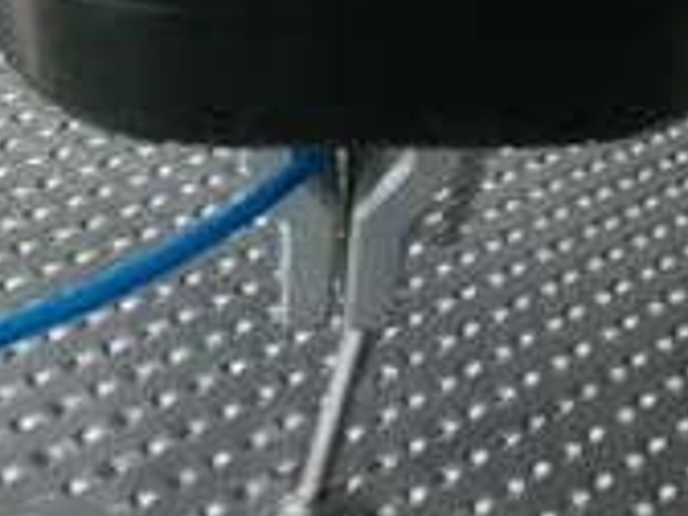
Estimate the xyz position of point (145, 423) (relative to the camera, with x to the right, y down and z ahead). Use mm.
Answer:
(-61, 51, 377)

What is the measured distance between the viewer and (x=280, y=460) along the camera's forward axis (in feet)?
1.236

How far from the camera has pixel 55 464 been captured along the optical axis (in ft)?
1.174

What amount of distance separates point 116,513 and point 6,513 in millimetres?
31

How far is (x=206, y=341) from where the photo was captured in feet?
1.357

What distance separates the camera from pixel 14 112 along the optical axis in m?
0.490

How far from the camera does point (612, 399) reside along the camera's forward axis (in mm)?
429

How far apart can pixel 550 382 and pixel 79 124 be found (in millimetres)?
209

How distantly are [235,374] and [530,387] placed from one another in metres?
0.101

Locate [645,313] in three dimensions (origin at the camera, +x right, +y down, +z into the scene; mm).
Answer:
(110, 20, 469)

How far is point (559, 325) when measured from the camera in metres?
0.455

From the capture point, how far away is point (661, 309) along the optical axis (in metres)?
0.475

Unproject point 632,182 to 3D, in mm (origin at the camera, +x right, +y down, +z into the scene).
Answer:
(122, -32, 539)

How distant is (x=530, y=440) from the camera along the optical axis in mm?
406

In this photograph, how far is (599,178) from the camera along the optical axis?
53.5cm

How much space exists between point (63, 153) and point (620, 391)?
0.736 feet
